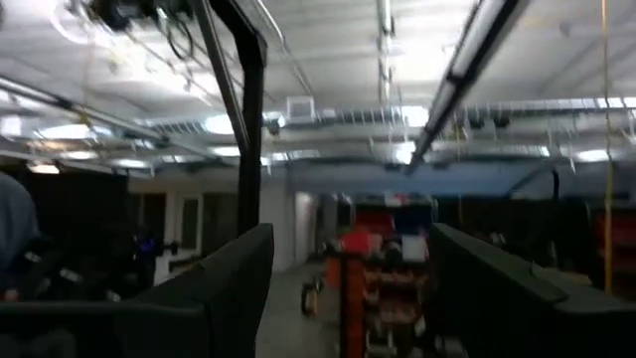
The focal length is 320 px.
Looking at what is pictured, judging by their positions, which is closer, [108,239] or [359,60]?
[108,239]

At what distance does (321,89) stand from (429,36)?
145.4 cm

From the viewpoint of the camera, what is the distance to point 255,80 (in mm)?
637

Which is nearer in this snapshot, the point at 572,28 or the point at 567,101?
the point at 572,28

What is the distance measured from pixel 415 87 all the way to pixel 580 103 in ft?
5.861

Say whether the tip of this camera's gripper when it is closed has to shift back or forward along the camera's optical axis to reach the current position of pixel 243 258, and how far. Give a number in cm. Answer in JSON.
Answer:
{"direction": "back", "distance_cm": 3.1}

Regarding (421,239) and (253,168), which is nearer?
(253,168)

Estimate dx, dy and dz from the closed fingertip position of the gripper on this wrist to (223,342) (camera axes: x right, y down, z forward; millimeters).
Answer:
(-30, 15, -43)

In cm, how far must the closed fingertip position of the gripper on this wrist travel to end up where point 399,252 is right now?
214.7

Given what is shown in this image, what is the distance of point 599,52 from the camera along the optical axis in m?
2.818

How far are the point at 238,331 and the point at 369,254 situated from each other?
2.234 metres

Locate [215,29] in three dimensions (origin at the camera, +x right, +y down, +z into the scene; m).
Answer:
(-0.163, -0.237, 0.502)

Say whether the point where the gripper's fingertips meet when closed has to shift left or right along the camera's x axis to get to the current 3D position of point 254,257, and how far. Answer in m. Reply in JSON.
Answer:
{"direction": "left", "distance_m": 0.027}

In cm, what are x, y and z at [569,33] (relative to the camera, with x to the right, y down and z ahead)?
(204.1, -119.5, 259.1)

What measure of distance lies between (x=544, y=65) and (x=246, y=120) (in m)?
3.479

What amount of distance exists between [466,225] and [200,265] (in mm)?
4692

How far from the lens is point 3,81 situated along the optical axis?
2.244 m

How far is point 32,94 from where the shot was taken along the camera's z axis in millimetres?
2410

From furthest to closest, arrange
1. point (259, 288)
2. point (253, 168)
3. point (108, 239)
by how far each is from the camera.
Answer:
point (108, 239), point (253, 168), point (259, 288)

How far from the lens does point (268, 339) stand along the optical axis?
3.450 metres

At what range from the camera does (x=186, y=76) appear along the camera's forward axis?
3.447m

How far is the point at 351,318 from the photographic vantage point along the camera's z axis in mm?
2381

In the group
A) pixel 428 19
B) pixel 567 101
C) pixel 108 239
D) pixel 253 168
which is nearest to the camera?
pixel 253 168

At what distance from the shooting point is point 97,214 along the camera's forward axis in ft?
5.805

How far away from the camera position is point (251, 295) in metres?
0.083

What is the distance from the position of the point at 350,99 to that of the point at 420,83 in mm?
906

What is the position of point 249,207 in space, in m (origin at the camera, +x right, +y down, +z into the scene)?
(-0.130, 0.051, 0.608)
